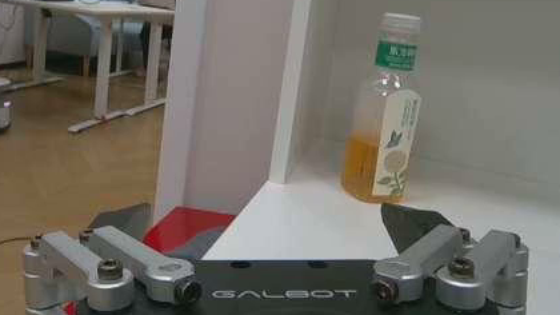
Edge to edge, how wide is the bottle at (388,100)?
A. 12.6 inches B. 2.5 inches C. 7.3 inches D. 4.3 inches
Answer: B
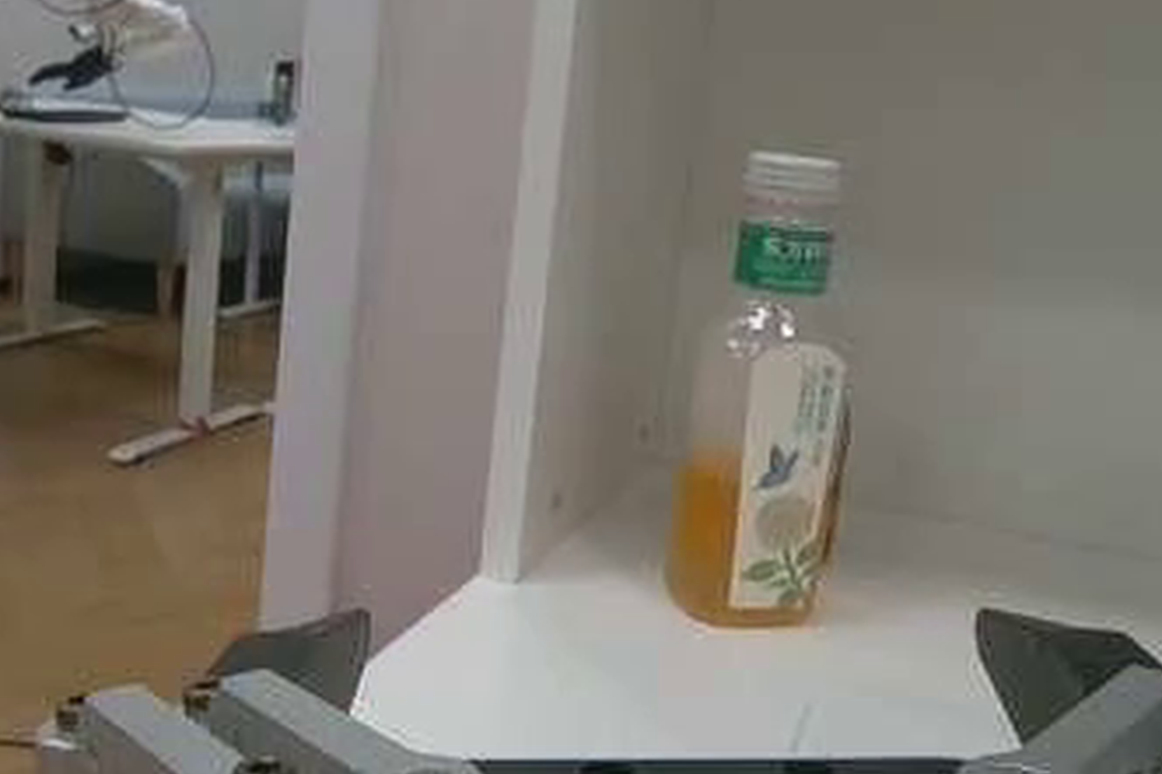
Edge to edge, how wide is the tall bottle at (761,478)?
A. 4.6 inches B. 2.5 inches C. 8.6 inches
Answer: B
